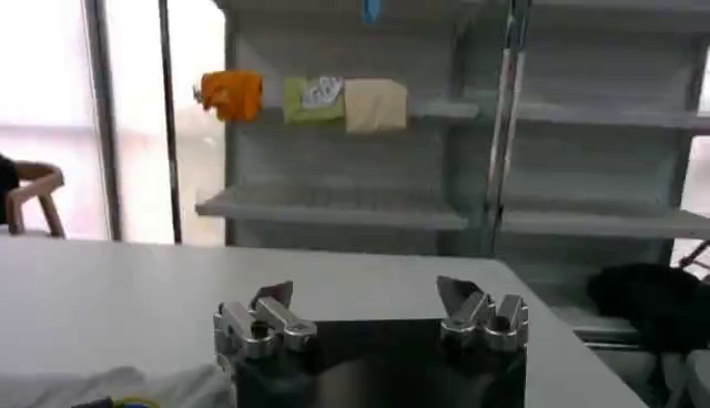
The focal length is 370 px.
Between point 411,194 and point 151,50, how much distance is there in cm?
138.1

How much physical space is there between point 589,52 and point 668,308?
0.984 m

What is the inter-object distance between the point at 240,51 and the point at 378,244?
98.6cm

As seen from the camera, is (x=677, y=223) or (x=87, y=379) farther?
(x=677, y=223)

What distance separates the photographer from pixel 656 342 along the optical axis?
1.150 meters

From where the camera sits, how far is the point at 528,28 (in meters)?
1.408

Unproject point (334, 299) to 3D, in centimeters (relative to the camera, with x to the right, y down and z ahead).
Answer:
(-3.5, 12.5, 51.6)

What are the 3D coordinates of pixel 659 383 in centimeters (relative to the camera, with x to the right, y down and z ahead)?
(93.8, 53.7, 113.6)

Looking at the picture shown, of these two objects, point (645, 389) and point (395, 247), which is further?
point (395, 247)

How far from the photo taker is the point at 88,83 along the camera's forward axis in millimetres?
1754

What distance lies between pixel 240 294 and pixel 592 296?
144.0 centimetres

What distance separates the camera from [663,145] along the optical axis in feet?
5.037

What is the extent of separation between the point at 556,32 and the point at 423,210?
35.05 inches

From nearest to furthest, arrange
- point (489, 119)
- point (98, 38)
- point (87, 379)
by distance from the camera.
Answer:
point (87, 379)
point (489, 119)
point (98, 38)

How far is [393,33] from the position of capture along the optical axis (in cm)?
146.1

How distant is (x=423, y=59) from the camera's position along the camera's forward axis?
4.869 ft

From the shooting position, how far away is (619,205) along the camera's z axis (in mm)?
1536

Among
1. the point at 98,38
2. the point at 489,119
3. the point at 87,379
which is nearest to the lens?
the point at 87,379

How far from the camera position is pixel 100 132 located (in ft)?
5.852

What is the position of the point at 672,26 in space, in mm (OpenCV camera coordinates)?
(1163, -686, 1352)

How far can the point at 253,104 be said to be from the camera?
1135 mm

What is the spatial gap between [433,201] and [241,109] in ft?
2.528

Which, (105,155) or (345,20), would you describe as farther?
(105,155)
